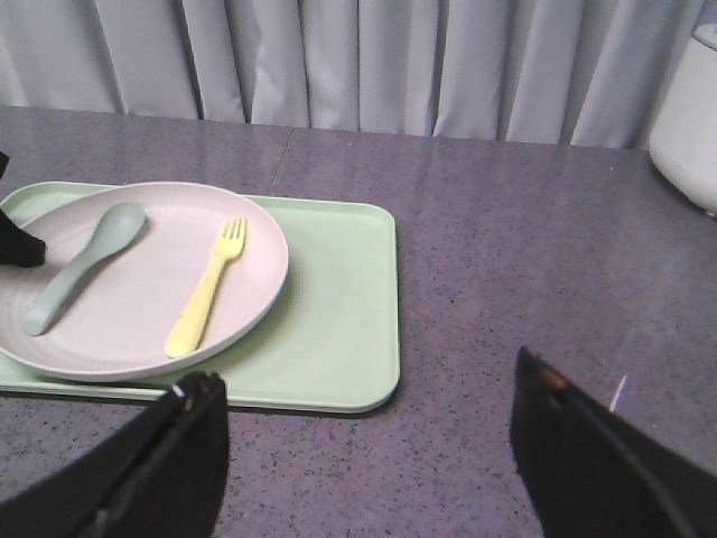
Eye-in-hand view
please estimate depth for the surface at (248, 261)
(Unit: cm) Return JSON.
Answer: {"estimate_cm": 48.7}
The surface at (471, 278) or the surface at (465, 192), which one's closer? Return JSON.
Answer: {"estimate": "surface at (471, 278)"}
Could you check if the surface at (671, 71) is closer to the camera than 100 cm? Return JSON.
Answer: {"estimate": true}
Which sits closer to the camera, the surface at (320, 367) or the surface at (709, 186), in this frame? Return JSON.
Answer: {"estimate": "surface at (320, 367)"}
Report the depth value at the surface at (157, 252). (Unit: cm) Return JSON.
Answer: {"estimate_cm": 49.0}
